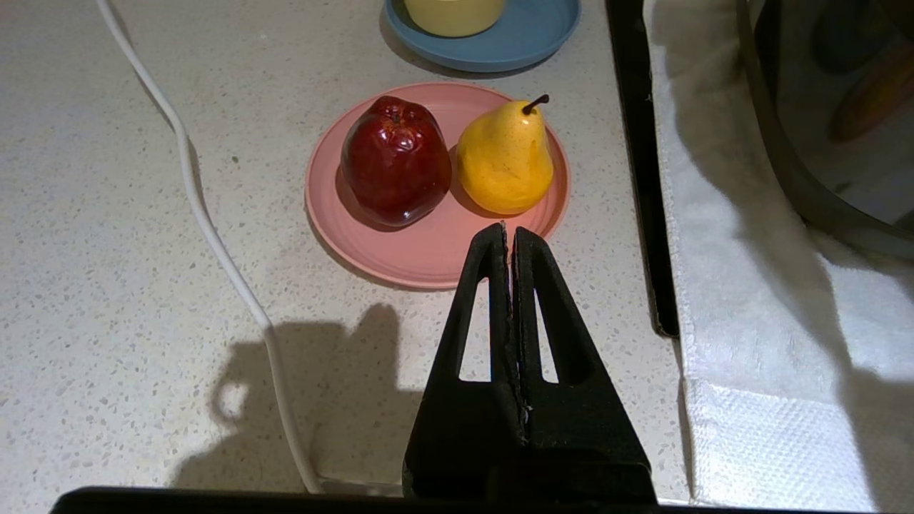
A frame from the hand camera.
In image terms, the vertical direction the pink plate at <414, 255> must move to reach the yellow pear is up.
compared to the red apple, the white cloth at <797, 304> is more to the right in this shot.
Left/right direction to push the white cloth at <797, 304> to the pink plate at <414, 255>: left.
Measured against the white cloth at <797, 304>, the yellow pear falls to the left in the image.
